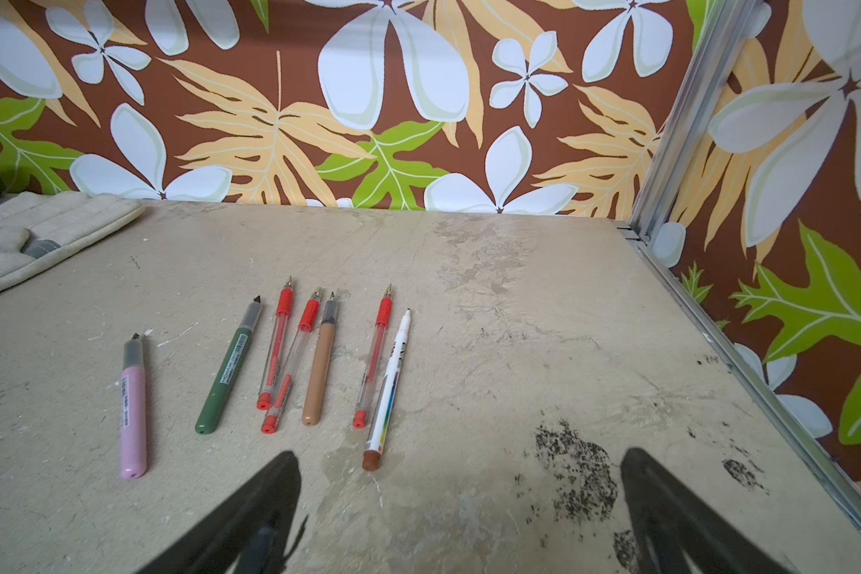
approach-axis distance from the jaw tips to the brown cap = 2.6 inches
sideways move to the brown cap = left by 2.0 inches
